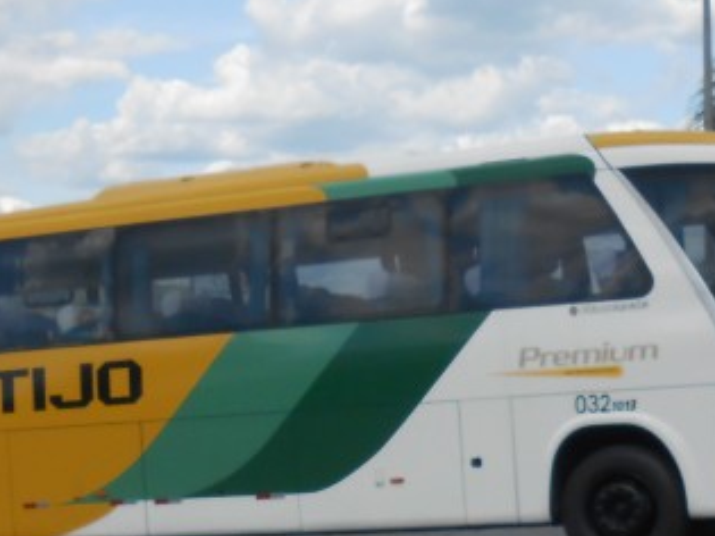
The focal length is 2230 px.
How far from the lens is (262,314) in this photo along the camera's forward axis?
18137mm

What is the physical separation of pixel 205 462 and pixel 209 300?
4.37ft

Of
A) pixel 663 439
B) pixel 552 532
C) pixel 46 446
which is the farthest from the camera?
pixel 552 532

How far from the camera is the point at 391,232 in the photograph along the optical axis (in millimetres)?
17680

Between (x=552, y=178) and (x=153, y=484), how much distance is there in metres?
4.35

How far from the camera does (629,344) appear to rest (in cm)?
1651

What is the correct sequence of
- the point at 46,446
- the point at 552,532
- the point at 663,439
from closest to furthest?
the point at 663,439 → the point at 46,446 → the point at 552,532

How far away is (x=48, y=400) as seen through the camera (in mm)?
19296

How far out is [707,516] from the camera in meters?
16.2

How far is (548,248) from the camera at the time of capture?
1699 centimetres

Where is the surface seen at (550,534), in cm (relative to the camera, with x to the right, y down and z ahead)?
(216, 298, 2493)

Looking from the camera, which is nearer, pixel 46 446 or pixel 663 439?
pixel 663 439

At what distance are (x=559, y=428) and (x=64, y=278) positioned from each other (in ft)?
16.0

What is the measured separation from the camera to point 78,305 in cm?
1920

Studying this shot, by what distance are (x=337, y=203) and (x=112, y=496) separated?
128 inches

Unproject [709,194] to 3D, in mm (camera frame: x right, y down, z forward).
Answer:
(2602, -545, 16527)

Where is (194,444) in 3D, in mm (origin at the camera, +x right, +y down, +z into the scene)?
(-1349, 1452, 18415)

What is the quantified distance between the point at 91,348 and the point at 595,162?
486cm

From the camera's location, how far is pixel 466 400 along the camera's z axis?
1719cm

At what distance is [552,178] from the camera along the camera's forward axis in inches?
672

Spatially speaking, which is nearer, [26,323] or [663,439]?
[663,439]

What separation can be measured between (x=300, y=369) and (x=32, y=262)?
3021 mm

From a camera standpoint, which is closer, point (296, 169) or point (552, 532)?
point (296, 169)
